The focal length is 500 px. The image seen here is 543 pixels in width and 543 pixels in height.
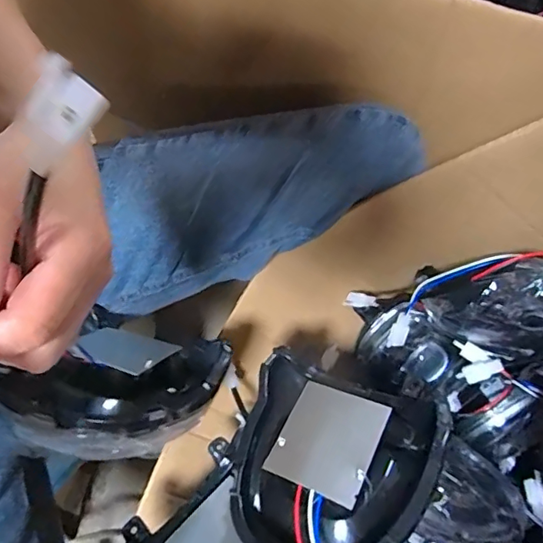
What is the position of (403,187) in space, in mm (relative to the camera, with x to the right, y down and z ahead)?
(98, -64, 368)

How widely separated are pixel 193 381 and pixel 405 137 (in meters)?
0.24

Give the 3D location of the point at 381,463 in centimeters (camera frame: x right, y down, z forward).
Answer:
(7.1, 12.4, 34.7)

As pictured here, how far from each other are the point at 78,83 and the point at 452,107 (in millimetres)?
349

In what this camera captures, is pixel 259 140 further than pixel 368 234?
No

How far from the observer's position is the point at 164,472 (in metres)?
0.44

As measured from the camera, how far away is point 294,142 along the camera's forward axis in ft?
1.26

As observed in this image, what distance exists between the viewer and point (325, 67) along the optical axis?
1.299ft

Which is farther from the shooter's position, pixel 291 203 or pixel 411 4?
pixel 291 203

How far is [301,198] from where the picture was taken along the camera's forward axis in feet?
1.29

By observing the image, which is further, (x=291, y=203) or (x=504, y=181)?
(x=291, y=203)

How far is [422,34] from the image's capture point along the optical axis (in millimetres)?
348

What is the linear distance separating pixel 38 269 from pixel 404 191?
0.28 metres

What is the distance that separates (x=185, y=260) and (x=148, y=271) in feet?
0.11

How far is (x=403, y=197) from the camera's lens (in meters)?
0.38

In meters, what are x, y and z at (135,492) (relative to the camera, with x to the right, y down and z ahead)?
(-0.179, 0.285, 0.680)

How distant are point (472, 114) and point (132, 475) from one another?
60.7 cm

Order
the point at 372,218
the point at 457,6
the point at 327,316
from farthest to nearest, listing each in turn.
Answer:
the point at 327,316 > the point at 372,218 > the point at 457,6

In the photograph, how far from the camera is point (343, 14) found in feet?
1.17

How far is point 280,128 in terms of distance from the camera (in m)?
0.39

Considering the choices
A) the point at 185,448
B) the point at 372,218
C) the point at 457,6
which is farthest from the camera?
the point at 185,448

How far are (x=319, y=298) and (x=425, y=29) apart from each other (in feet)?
0.84

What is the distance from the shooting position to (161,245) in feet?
1.29
